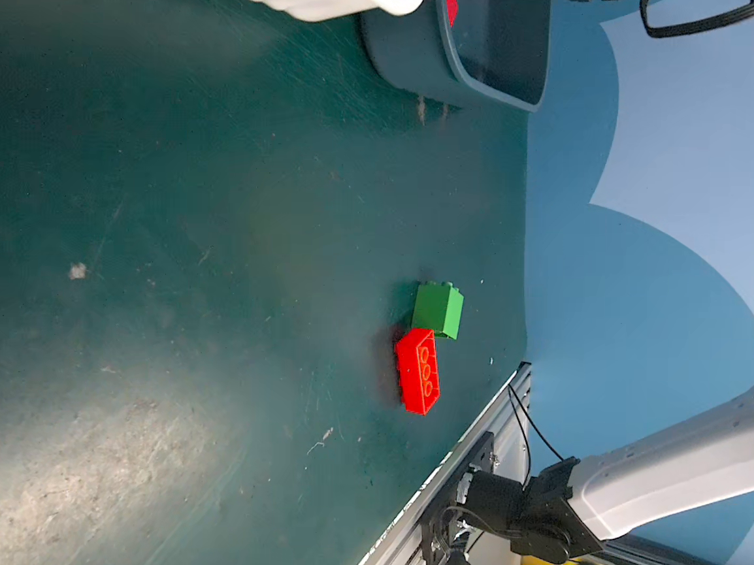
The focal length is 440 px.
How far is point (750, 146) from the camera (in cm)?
52.3
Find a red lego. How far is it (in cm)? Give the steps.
Pixel: (417, 347)
Endpoints: (413, 329), (422, 414)
Apparent span = √((422 − 413)² + (414 − 329)²) = 85 px
True span ≈ 7.1 cm
Distance from the camera = focal length × true span / apparent span = 440 × 7.1 / 85 = 36.8 cm
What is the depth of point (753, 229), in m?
0.54
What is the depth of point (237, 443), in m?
0.24
